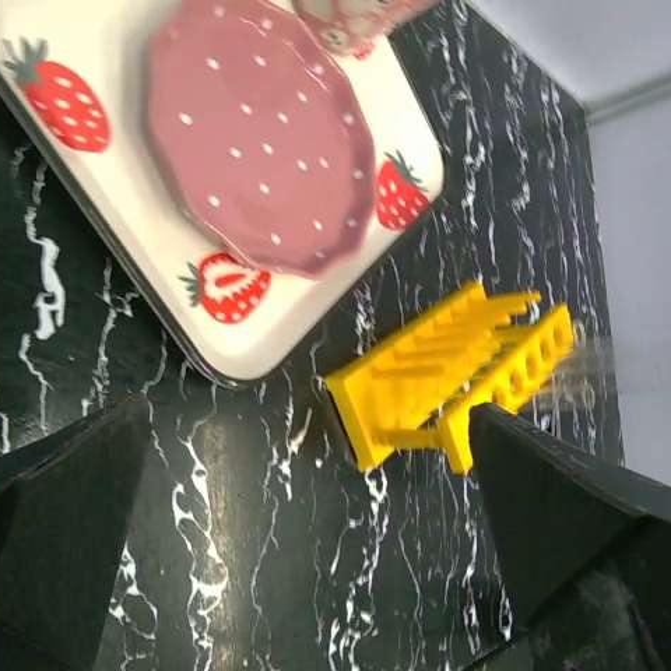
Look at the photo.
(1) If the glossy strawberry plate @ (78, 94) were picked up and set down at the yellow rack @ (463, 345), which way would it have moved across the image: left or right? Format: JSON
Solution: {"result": "right"}
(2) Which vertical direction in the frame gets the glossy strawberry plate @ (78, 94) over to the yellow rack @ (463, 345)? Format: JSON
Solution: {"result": "down"}
